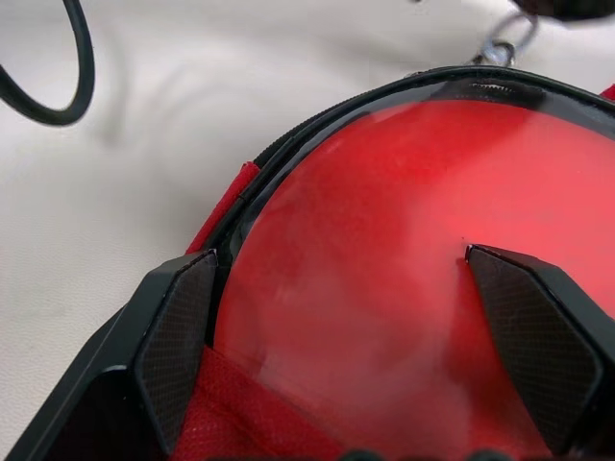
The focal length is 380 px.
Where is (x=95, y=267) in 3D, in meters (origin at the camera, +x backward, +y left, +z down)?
(-0.125, 0.068, 0.012)

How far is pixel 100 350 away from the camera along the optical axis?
60 mm

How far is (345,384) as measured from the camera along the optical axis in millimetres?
87

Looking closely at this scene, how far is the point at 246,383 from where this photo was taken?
0.083 m

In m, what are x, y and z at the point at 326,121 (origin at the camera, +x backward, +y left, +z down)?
(-0.119, -0.008, -0.034)

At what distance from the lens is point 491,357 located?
0.293ft

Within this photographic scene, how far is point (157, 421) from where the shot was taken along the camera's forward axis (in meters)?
0.063

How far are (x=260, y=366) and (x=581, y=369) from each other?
0.062m

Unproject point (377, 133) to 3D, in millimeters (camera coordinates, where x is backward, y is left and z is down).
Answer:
(-118, -23, -30)

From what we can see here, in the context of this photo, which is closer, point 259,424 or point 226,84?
point 259,424

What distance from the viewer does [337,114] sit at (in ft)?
0.396

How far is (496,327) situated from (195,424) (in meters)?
0.070

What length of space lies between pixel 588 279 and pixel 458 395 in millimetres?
49

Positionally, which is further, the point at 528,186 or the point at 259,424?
the point at 528,186

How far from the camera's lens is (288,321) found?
9.3 cm

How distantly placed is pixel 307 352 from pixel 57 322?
0.080 m

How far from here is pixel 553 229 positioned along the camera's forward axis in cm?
10.6

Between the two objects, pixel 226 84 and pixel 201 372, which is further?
pixel 226 84

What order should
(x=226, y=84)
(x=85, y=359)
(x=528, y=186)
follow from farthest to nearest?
(x=226, y=84) > (x=528, y=186) > (x=85, y=359)

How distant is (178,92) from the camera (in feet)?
0.550

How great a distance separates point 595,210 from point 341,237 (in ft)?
0.241

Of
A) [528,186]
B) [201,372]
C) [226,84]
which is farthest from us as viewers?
[226,84]

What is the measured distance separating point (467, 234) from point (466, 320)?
25 mm
